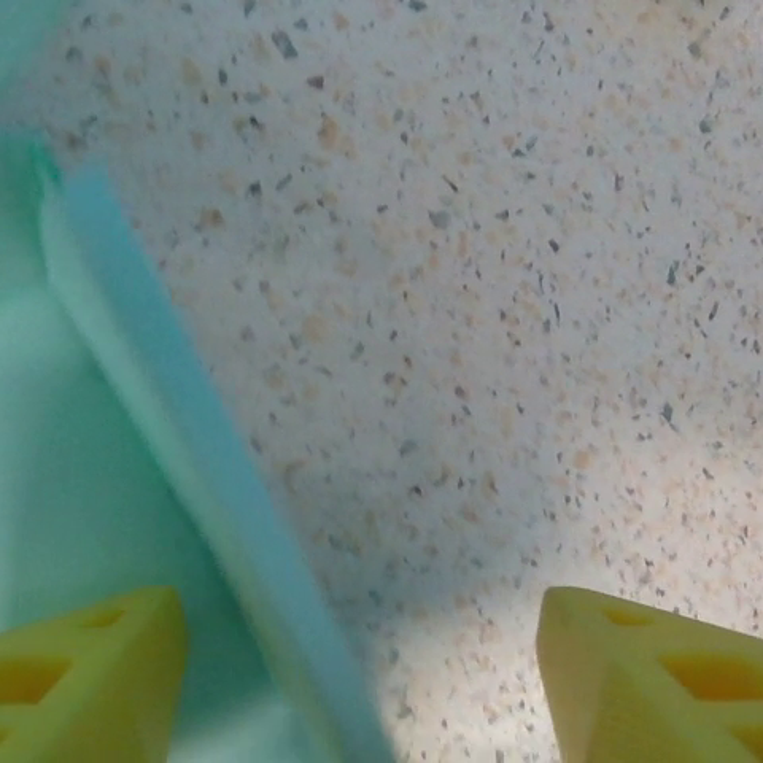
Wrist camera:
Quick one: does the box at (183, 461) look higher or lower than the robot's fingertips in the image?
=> higher
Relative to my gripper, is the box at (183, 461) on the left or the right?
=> left
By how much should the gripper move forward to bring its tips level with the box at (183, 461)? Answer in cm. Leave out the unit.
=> 1.1
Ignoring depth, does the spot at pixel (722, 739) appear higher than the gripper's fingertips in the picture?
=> no
